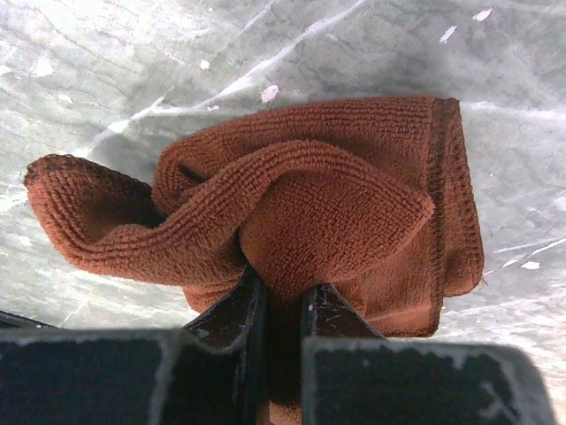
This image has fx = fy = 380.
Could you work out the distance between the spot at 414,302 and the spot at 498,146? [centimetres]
about 7.3cm
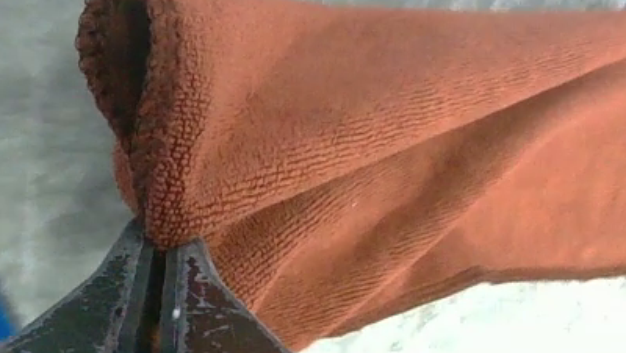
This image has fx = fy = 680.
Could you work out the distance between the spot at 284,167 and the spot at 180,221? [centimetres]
about 4.2cm
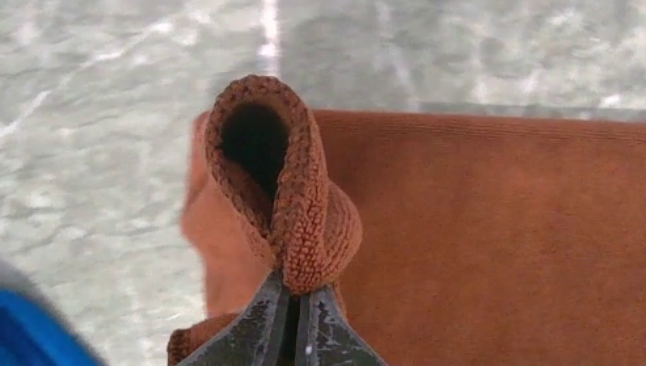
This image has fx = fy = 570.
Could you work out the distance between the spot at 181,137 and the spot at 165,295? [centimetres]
about 9.0cm
